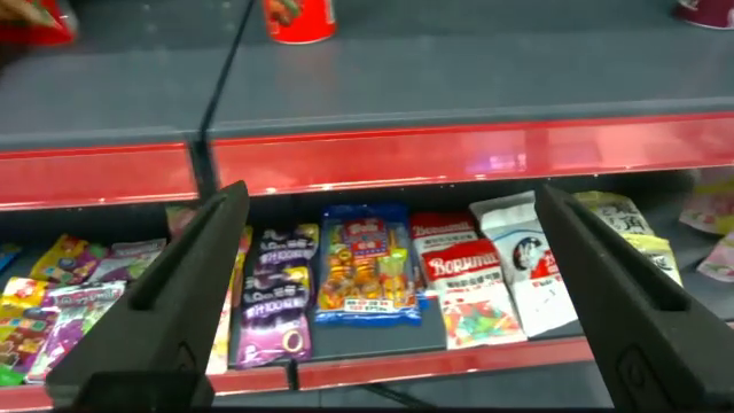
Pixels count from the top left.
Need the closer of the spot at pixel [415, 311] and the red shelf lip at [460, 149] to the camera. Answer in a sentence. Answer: From the camera's viewpoint, the closer of the spot at pixel [415, 311] and the red shelf lip at [460, 149] is the red shelf lip at [460, 149].
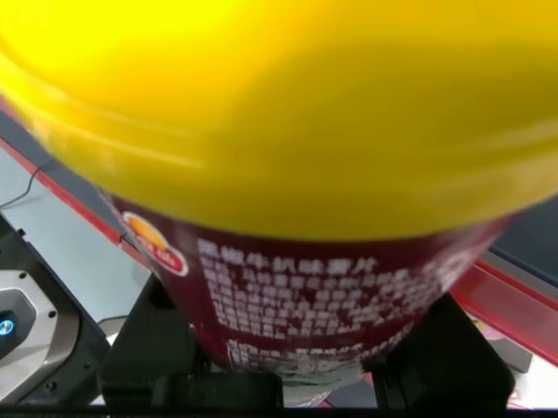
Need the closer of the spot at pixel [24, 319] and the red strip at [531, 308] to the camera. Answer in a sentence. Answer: From the camera's viewpoint, the closer of the spot at pixel [24, 319] and the red strip at [531, 308] is the red strip at [531, 308].
